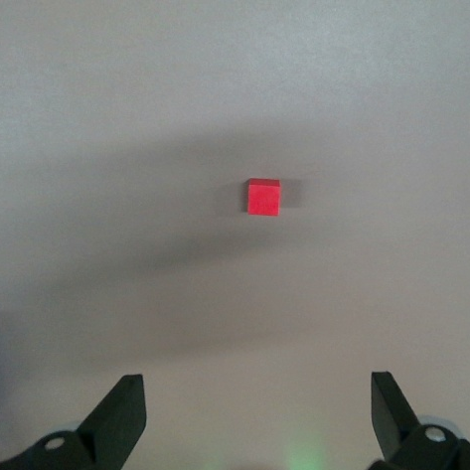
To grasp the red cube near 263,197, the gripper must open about 36 millimeters.
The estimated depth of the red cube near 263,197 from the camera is 429 millimeters.
